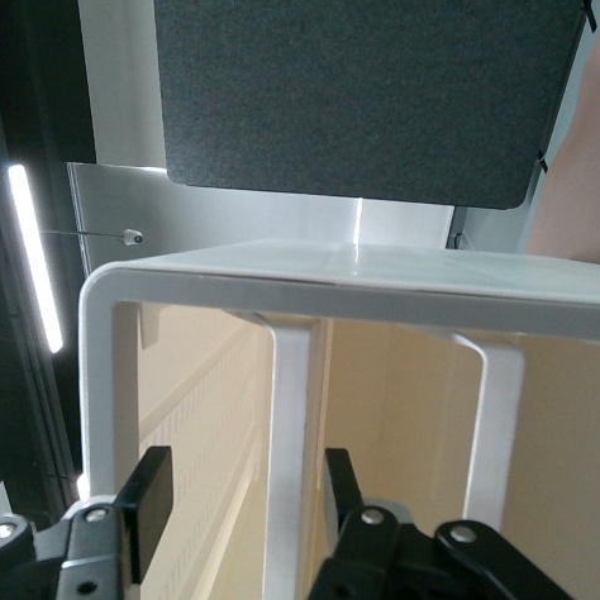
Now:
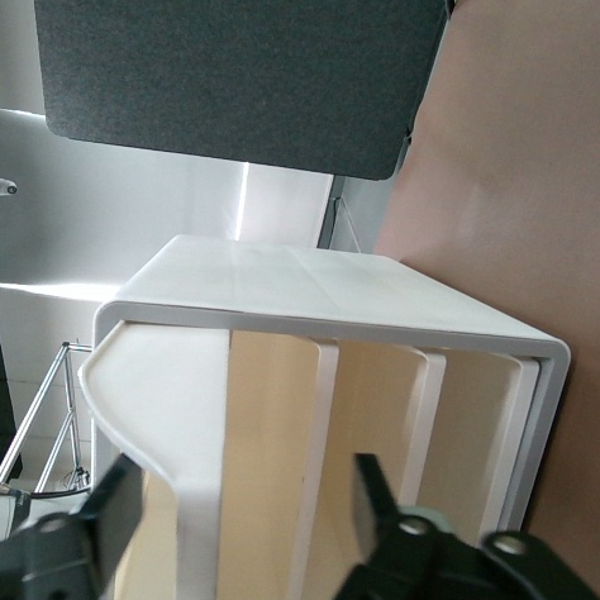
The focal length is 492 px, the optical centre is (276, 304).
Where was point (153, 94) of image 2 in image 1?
[265, 137]
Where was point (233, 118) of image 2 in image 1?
[345, 154]
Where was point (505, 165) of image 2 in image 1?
out of view
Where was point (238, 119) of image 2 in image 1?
[350, 155]
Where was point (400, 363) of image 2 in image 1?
out of view
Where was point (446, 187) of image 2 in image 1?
out of view
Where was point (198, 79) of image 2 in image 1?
[308, 118]
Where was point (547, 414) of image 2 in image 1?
out of view
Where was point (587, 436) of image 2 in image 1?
out of view
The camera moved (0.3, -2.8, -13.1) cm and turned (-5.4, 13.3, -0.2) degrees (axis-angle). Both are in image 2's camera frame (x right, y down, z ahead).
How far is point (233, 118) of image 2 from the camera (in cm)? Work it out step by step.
In image 1: (345, 154)
Lens distortion: small
Without the rotation = (345, 154) rotated by (5.4, -13.3, 0.2) degrees = (231, 103)
Parallax in y = 103 - 118 = -15 px
Pixels from centre = 103 - 304 = -201 px
Depth = (focal length * move down - pixels from centre * move ahead) / parallax = (492 * (-2.8) - (-201) * (-13.1)) / (-15) = (-1377.6 - 2633.1) / (-15) = -4010.7 / (-15) = 267.4 cm
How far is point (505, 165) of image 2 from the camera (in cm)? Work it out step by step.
In image 1: out of view, so can't triangulate
Estimated depth ~ 41.4 cm
